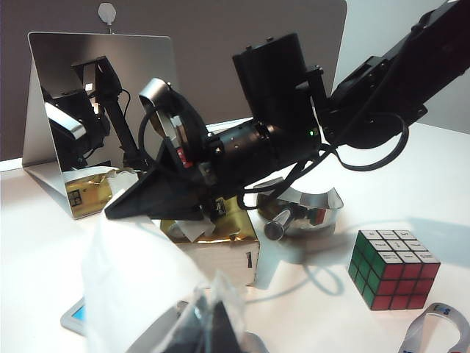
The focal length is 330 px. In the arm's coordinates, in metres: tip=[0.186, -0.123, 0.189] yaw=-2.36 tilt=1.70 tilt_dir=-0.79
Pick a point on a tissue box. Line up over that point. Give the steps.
Tissue box: pixel (229, 250)
Spot straight below the gripper: below the image
Gap right in the image ~ -0.004 m
Gap up in the image ~ 0.202 m
Image right, in the arm's axes = (cos(yaw), sin(yaw)) = (cos(-2.36), sin(-2.36)) = (-0.710, -0.704)
Image up, in the arm's axes = (-sin(yaw), cos(yaw)) = (0.704, -0.710)
Move = gap right * image right + gap up * image up = -0.004 * (-0.710, -0.704) + 0.202 * (0.704, -0.710) = (0.145, -0.141) m
New position = tip + move = (0.186, -0.123) + (0.145, -0.141) = (0.331, -0.264) m
Distance to move = sqrt(0.145**2 + (-0.141)**2) = 0.202 m
Lined up before moving (within 0.02 m)? 0.202 >= 0.02, so no
